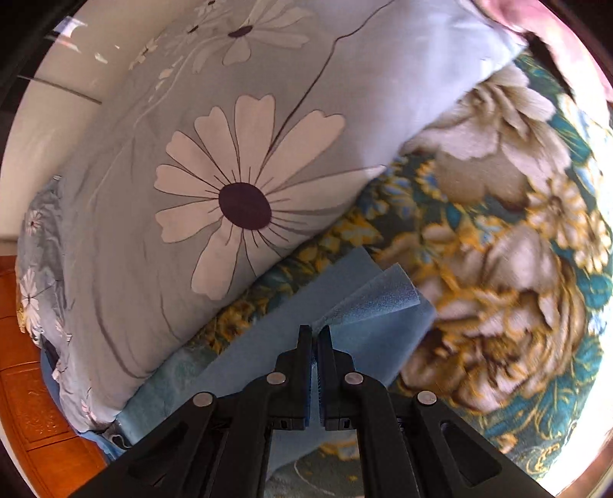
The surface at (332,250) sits 0.205 metres from the camera.
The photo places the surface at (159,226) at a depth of 0.200 metres.
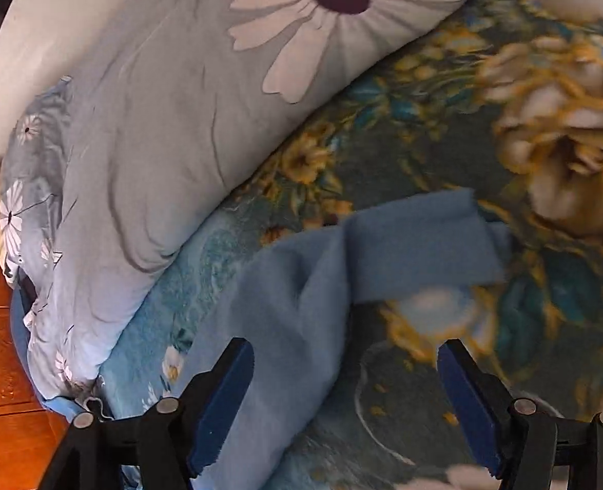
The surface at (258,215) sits 0.249 metres from the camera.
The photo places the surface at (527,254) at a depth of 0.141 metres.
